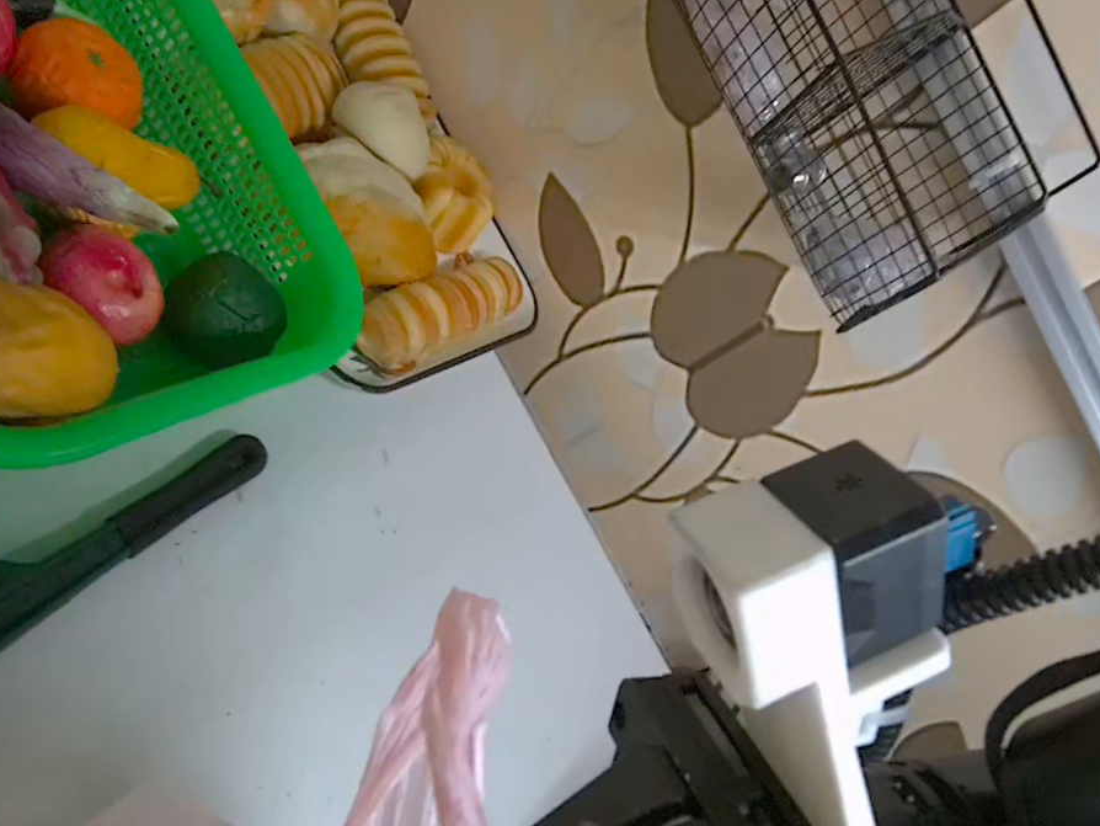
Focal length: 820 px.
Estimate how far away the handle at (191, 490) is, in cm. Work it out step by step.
Actual size ≈ 9.7 cm
Opposite edges: (122, 537), (261, 444)
Size in pixels = √((261 - 122)² + (537 - 444)²) = 167 px
Distance = focal length × actual size / size in pixels = 820 × 9.7 / 167 = 47.6 cm
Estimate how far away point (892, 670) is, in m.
0.161
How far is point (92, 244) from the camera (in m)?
0.433
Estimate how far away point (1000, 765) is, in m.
0.219
